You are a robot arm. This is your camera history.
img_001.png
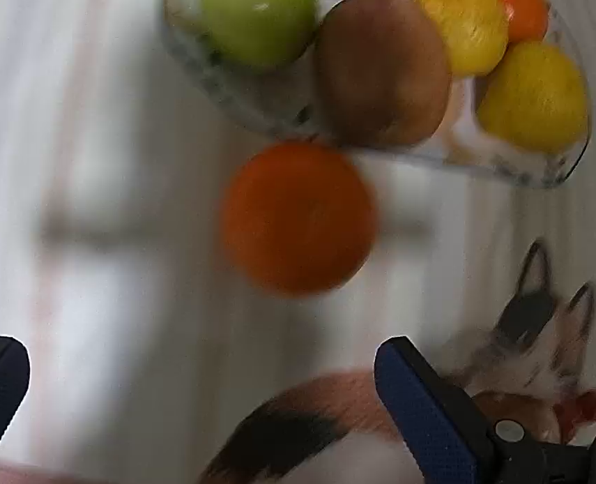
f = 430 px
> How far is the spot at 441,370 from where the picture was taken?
~0.223 meters
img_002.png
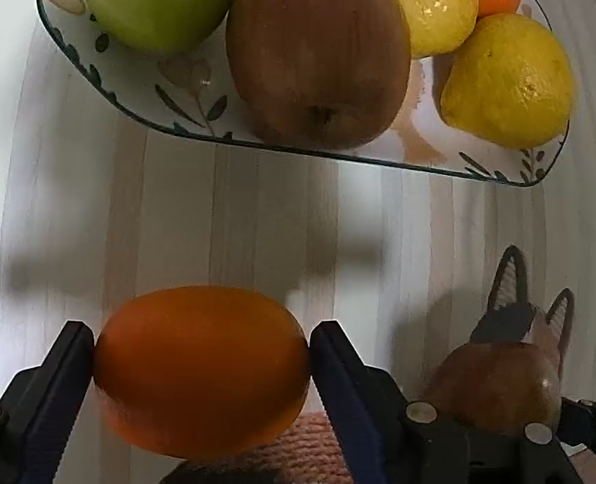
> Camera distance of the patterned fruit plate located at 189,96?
~0.146 meters
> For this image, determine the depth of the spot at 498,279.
~0.214 meters
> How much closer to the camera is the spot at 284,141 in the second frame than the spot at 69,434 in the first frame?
0.037 meters
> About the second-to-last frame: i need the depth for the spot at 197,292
~0.192 meters
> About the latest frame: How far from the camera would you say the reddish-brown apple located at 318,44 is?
~0.106 meters
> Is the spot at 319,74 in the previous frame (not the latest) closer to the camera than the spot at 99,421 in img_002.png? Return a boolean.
False
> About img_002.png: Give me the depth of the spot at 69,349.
~0.087 meters
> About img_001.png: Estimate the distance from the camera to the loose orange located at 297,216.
~0.155 meters
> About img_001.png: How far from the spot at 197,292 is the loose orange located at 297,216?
~0.067 meters
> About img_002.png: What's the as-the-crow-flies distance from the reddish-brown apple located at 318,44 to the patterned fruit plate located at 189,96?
~0.060 meters
